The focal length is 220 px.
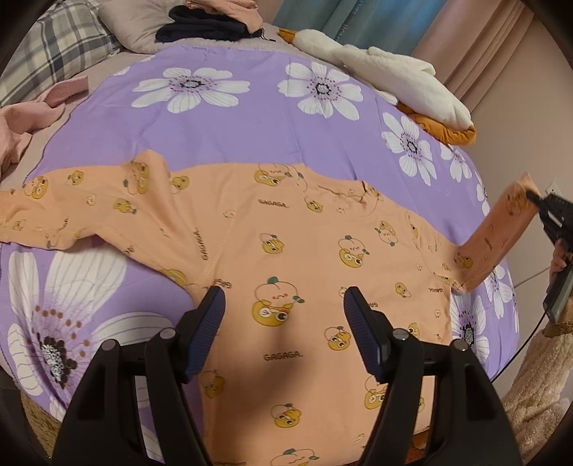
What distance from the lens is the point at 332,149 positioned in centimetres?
37.0

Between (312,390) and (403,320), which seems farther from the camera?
(403,320)

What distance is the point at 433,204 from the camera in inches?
17.16

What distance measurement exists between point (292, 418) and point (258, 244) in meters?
0.165

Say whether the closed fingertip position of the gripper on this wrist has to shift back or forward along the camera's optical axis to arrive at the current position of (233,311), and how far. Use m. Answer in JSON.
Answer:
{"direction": "forward", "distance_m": 0.039}

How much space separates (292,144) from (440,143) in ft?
2.066

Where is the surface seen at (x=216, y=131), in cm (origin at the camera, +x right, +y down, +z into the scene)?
(-10.5, -15.2, 28.8)

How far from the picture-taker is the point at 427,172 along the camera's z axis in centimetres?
50.9

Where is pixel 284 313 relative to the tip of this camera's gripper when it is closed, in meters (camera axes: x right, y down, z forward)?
(-0.002, 0.035, 0.054)

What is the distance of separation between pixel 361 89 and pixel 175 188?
1.909ft

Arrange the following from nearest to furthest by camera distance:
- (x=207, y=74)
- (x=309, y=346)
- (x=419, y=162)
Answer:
(x=309, y=346) → (x=207, y=74) → (x=419, y=162)

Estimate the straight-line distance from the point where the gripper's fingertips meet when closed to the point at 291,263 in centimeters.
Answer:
8.5

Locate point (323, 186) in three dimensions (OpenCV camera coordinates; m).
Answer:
(0.050, -0.066, 0.296)

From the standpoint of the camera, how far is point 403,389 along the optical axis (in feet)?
0.145

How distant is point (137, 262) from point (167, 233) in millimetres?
39

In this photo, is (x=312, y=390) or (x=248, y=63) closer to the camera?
(x=312, y=390)

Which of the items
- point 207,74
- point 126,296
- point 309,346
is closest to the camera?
point 126,296

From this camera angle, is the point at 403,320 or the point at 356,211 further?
the point at 356,211

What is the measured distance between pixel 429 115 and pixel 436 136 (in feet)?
0.269

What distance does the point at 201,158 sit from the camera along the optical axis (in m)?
0.249

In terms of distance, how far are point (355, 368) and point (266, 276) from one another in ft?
0.402

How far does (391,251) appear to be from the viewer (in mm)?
280

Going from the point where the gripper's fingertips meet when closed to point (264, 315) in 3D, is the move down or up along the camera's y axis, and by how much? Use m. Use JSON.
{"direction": "down", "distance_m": 0.034}

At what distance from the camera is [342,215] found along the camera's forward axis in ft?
0.918

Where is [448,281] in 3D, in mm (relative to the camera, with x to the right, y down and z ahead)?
(256, 75, 276)

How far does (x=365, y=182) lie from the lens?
0.351 m

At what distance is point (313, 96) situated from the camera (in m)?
0.460
